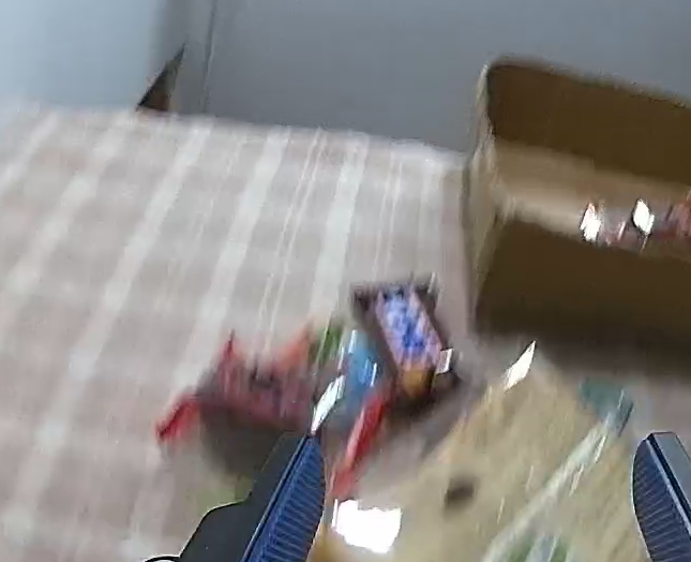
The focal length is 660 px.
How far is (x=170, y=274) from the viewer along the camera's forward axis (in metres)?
0.303

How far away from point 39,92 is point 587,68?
62.7cm

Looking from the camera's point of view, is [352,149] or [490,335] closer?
[490,335]

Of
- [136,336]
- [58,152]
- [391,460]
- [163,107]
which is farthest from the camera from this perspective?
[163,107]

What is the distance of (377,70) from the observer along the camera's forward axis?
79.0 cm

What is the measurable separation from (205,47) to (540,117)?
534 mm

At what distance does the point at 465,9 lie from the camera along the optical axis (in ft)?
2.373

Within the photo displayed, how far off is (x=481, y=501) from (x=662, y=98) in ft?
1.012

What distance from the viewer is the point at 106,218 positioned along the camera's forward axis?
1.069 ft

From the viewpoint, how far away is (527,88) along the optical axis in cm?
37.9

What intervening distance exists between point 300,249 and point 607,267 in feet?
0.482

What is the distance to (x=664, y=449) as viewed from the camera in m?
0.098

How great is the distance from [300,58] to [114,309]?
0.581 meters

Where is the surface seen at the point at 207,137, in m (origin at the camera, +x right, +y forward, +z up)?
(-0.085, 0.385, 0.084)

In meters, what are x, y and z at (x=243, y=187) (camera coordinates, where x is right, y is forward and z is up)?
(-0.056, 0.355, 0.050)

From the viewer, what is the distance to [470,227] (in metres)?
0.333

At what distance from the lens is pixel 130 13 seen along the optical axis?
1.911 feet

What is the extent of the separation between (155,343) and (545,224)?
0.554 feet

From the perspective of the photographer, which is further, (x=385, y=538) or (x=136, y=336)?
(x=136, y=336)

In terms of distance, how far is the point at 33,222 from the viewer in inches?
12.53

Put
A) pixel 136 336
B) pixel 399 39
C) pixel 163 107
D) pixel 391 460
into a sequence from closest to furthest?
1. pixel 391 460
2. pixel 136 336
3. pixel 399 39
4. pixel 163 107

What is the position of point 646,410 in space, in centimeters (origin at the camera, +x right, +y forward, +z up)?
(13.3, 26.8, -5.9)

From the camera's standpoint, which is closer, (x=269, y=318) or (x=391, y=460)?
(x=391, y=460)
